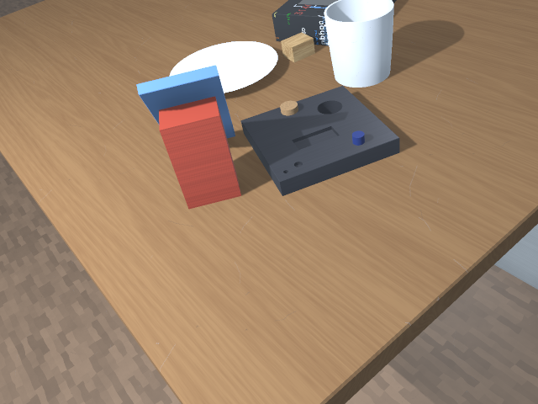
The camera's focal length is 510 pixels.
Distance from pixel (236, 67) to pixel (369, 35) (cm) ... 24.6
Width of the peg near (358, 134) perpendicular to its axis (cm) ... 1.4
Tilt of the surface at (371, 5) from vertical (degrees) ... 2
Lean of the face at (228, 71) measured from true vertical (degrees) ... 90
